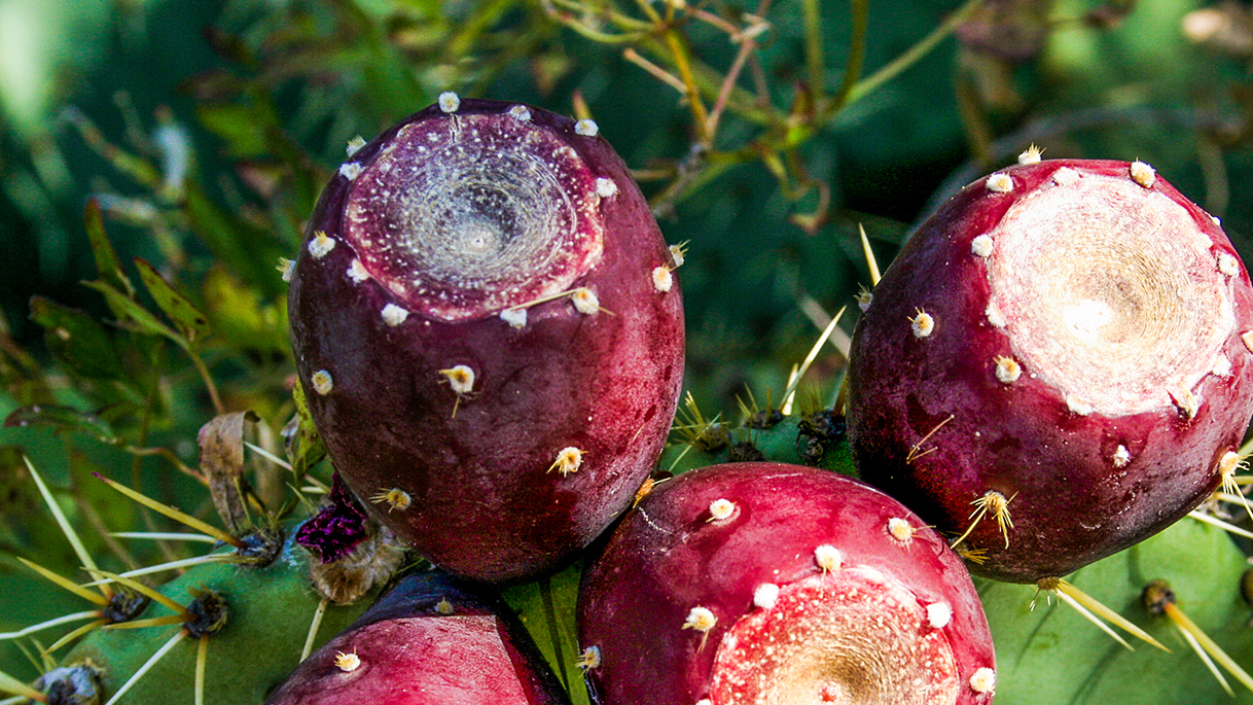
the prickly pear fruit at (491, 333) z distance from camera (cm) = 21.1
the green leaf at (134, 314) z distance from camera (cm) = 31.7
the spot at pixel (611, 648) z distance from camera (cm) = 22.5
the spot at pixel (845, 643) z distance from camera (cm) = 21.5
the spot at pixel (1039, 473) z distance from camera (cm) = 23.1
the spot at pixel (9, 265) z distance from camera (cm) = 43.1
